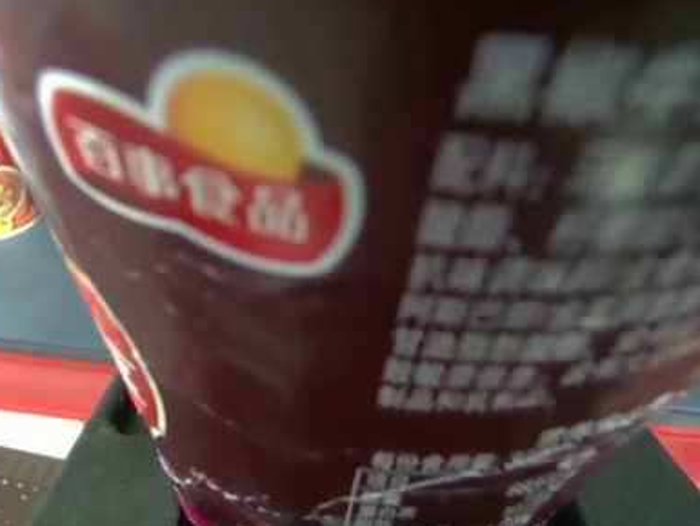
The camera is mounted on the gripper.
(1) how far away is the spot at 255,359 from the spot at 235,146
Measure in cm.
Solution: 1.9
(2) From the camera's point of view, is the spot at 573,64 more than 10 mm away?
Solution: Yes.
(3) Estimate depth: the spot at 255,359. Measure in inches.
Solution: 1.8
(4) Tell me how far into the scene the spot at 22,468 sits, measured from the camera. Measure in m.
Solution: 0.332
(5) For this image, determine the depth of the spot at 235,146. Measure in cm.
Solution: 3.5
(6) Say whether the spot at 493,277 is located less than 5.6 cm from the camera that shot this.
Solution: Yes.
